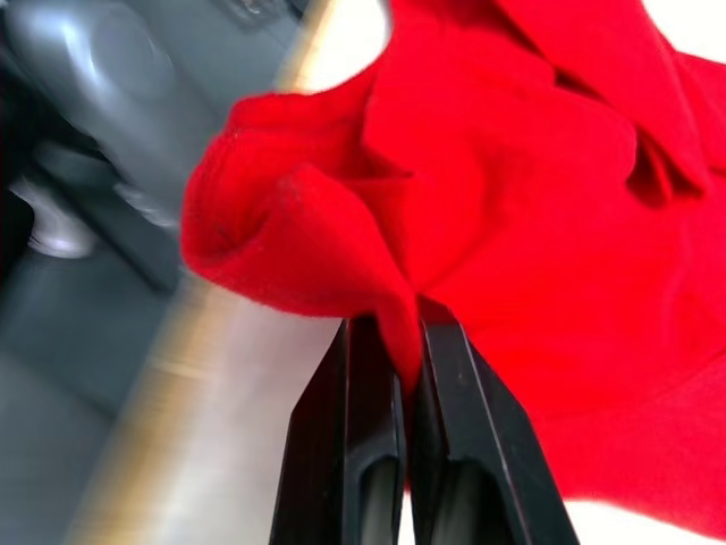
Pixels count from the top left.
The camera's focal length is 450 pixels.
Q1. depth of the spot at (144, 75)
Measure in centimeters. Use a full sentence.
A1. The spot at (144, 75) has a depth from the camera of 29.1 centimetres.

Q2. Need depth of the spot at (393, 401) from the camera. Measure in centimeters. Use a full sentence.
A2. The camera is separated from the spot at (393, 401) by 6.1 centimetres.

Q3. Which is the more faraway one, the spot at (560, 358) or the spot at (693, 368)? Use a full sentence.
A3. In this photo, of the spot at (560, 358) and the spot at (693, 368), the more distant one is the spot at (693, 368).

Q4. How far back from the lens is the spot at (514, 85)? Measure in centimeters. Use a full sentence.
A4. Seen from the camera, the spot at (514, 85) lies at a depth of 14.3 centimetres.

